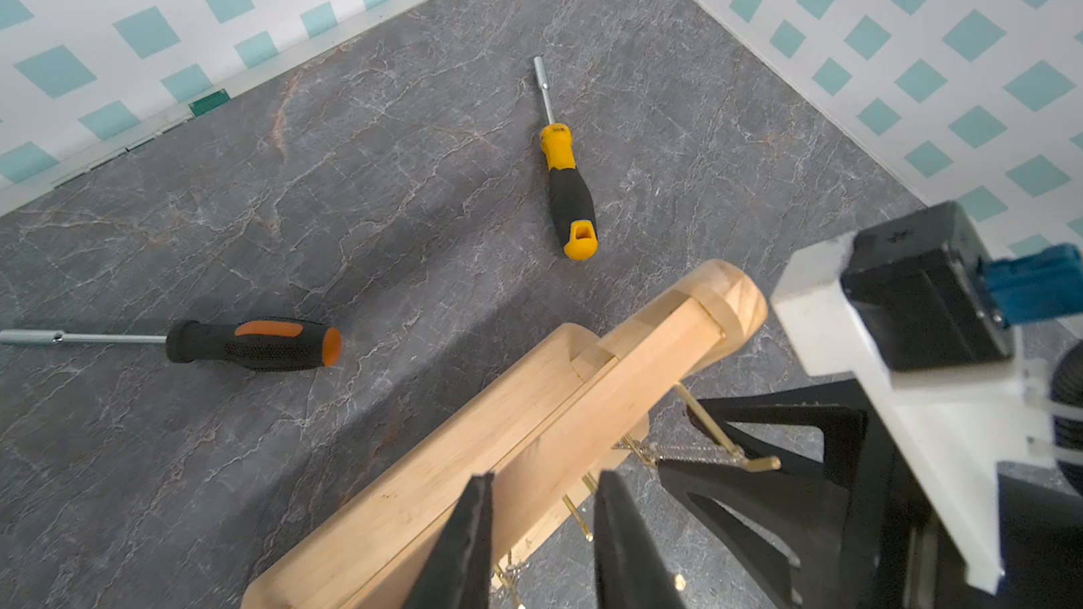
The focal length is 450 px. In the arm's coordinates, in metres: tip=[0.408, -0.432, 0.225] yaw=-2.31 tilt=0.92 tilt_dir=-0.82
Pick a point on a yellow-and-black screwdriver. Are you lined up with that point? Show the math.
Yellow-and-black screwdriver: at (568, 194)
Where the gripper would land if lowered straight down: (531, 500)
Error right in the picture ≈ 0.041 m
Error up in the picture ≈ 0.189 m
Picture right, in the arm's axes = (cos(yaw), sin(yaw)) = (cos(-2.31), sin(-2.31)) = (-0.674, -0.739)
Picture up, in the arm's axes = (-sin(yaw), cos(yaw)) = (0.739, -0.674)
Move = error right * picture right + error up * picture up = 0.041 * (-0.674, -0.739) + 0.189 * (0.739, -0.674) = (0.112, -0.158) m
Goal = tip + move = (0.408, -0.432) + (0.112, -0.158) = (0.520, -0.590) m
Distance to move = sqrt(0.112^2 + (-0.158)^2) = 0.194 m
Lined up (within 0.02 m)? 0.194 >= 0.02, so no
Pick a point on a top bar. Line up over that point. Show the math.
Top bar: at (521, 412)
Where the gripper would land if lowered straight down: (531, 500)
Error right in the picture ≈ 0.008 m, ignoring height (the point only appears left of the landing spot because of the viewpoint)
Error up in the picture ≈ 0.043 m
Picture right, in the arm's axes = (cos(yaw), sin(yaw)) = (cos(-2.31), sin(-2.31)) = (-0.674, -0.739)
Picture up, in the arm's axes = (-sin(yaw), cos(yaw)) = (0.739, -0.674)
Move = error right * picture right + error up * picture up = 0.008 * (-0.674, -0.739) + 0.043 * (0.739, -0.674) = (0.026, -0.035) m
Goal = tip + move = (0.408, -0.432) + (0.026, -0.035) = (0.434, -0.467) m
Distance to move = sqrt(0.026^2 + (-0.035)^2) = 0.044 m
Lined up to begin with (within 0.02 m)? 0.044 >= 0.02, so no
